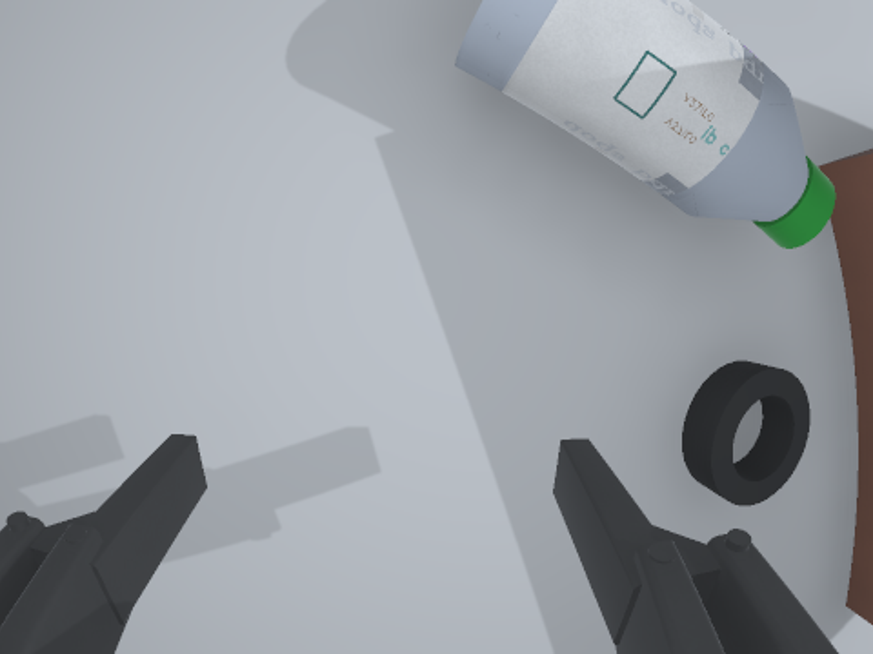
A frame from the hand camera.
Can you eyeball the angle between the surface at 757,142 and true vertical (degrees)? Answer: 65°
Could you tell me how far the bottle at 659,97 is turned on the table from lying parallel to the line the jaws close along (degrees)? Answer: 28°
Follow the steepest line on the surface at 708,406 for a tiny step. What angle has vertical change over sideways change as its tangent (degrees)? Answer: 90°
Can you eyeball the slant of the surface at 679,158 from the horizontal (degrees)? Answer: 64°
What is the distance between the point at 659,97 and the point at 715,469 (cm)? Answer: 12 centimeters
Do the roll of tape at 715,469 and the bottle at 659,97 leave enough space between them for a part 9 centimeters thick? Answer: nope
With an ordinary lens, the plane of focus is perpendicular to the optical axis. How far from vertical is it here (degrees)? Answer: 82°
